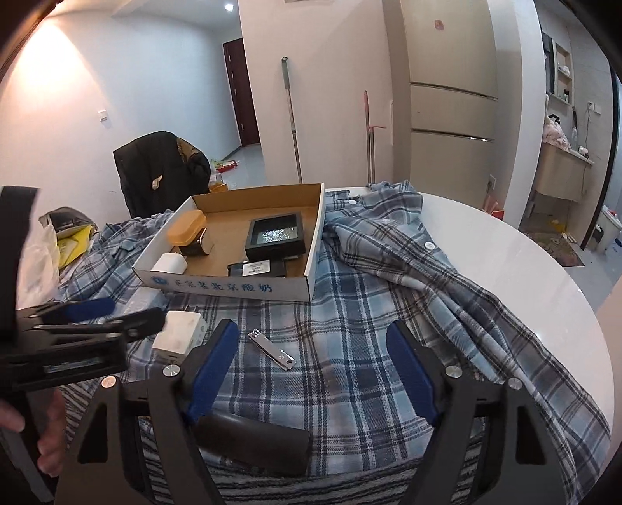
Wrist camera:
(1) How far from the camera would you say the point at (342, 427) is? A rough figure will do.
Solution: Roughly 0.14 m from the viewpoint.
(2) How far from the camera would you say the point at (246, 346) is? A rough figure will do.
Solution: Roughly 0.20 m from the viewpoint.
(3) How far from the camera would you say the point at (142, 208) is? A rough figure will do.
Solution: Roughly 1.28 m from the viewpoint.
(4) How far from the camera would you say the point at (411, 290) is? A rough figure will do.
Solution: Roughly 0.22 m from the viewpoint.
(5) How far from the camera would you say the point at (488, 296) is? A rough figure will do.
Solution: Roughly 0.18 m from the viewpoint.
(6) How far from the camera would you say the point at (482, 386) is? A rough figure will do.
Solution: Roughly 0.06 m from the viewpoint.
